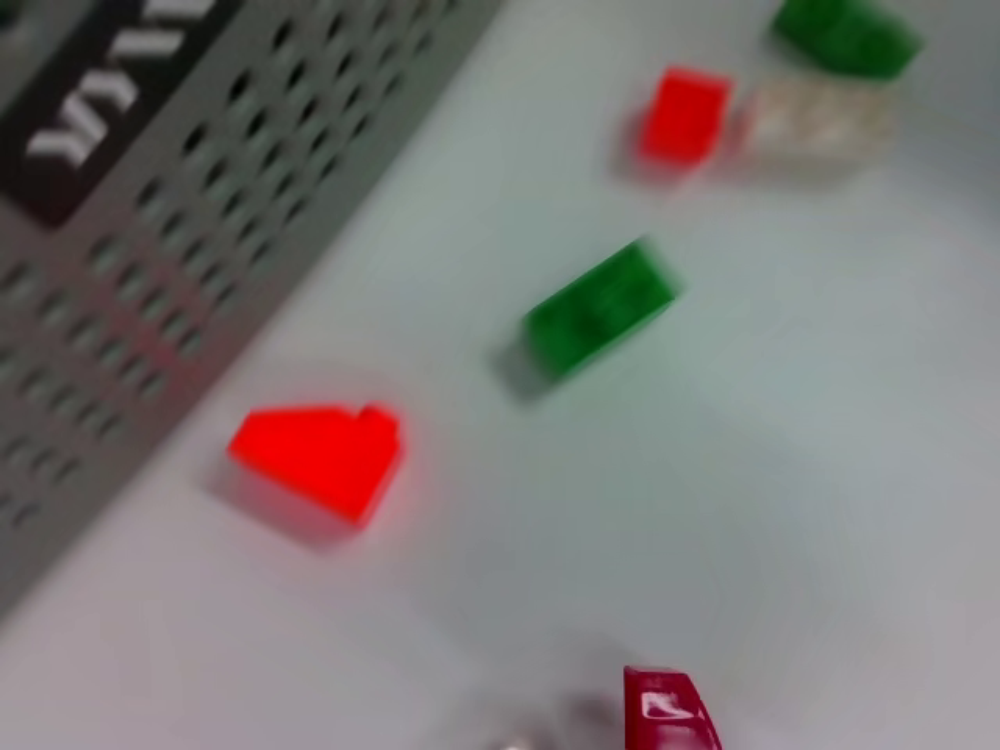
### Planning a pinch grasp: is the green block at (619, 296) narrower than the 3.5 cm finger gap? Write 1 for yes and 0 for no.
1

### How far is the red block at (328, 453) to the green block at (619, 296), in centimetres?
It's about 7.2 cm.

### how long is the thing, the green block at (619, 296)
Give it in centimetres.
Best guess, 3.3 cm.

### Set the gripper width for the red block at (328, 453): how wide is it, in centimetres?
It measures about 1.9 cm.

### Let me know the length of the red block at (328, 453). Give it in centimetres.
Roughly 2.9 cm at its longest.

